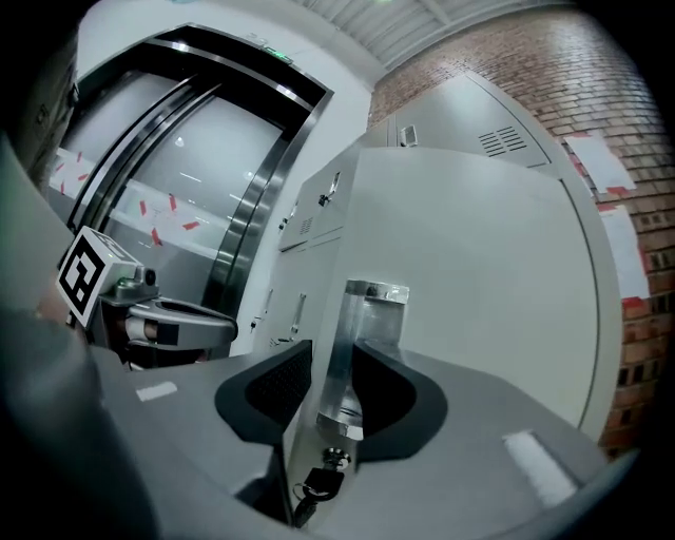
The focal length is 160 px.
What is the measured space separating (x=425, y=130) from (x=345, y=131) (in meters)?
1.410

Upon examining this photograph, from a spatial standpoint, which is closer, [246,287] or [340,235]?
[340,235]

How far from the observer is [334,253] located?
1.258 feet

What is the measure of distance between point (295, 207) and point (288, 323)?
22.47 inches

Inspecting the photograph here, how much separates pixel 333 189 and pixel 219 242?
2.346ft

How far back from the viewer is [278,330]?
47.7cm

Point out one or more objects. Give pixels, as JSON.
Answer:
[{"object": "handle", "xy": [359, 328]}, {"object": "key", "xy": [317, 486]}]

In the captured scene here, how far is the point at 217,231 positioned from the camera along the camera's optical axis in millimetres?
779

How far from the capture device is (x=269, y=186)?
77.1 centimetres

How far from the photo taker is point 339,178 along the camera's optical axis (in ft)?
1.730

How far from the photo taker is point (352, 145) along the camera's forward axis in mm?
554

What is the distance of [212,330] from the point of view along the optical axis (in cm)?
11.8

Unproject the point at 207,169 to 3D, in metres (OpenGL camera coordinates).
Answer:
(-0.808, 0.598, -0.738)

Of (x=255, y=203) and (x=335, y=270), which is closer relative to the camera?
(x=335, y=270)

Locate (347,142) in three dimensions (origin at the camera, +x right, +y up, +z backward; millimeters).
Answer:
(99, 1130, -1258)

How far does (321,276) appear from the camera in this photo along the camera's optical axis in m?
0.396

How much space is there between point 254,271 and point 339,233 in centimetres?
49.7

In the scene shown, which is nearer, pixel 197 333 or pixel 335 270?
pixel 197 333
